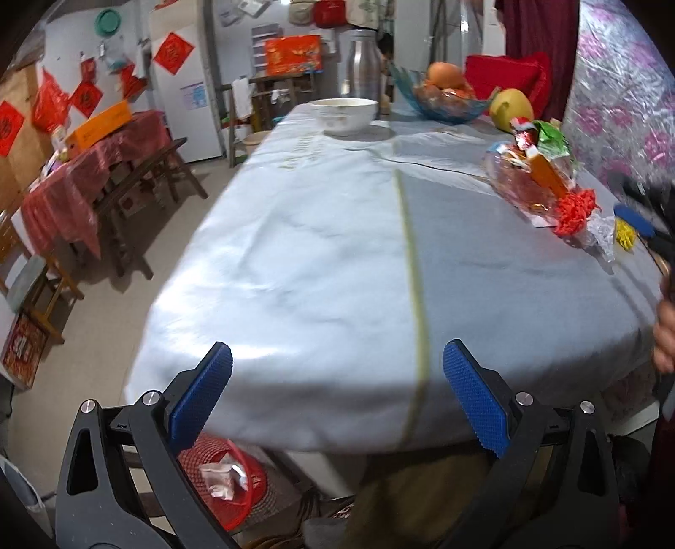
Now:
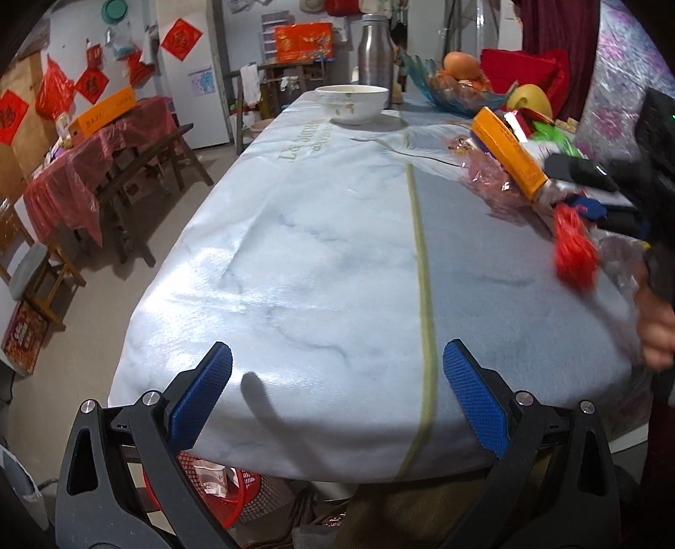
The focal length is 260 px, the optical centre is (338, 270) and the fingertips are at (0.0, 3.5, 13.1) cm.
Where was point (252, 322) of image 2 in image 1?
[265, 305]
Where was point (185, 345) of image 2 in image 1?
[204, 328]
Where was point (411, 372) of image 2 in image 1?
[406, 337]
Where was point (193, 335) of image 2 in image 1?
[212, 319]
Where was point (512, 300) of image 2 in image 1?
[493, 280]
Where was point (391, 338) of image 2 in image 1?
[388, 311]
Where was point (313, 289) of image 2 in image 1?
[319, 276]
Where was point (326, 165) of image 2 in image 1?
[324, 173]
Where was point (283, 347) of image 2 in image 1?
[294, 323]
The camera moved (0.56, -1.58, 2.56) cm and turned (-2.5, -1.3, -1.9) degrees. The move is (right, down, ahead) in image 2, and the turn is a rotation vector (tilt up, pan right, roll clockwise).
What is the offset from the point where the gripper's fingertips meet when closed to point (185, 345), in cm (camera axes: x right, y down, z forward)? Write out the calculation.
Same point in image 1: (204, 328)
Lens distortion: too large to triangulate
Estimated depth: about 12.5 cm
Right of the camera: about -8.7 cm
Down from the camera: about 4.2 cm
From the fingertips = (right, down, depth) - fingertips = (-8.7, 4.2, 12.5) - (0.0, 3.5, 13.1) = (-8.7, 0.7, -0.6) cm
Between the fingers? no
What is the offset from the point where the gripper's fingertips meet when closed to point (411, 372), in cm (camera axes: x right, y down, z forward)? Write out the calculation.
Same point in image 1: (406, 337)
Lens distortion: too large to triangulate
Estimated depth: about 11.9 cm
Right of the camera: about 3.6 cm
Down from the camera: about 5.1 cm
From the fingertips = (right, down, depth) - fingertips = (3.6, 5.1, 11.9) - (0.0, 3.5, 13.1) = (3.6, 1.6, -1.2) cm
Between the fingers? maybe
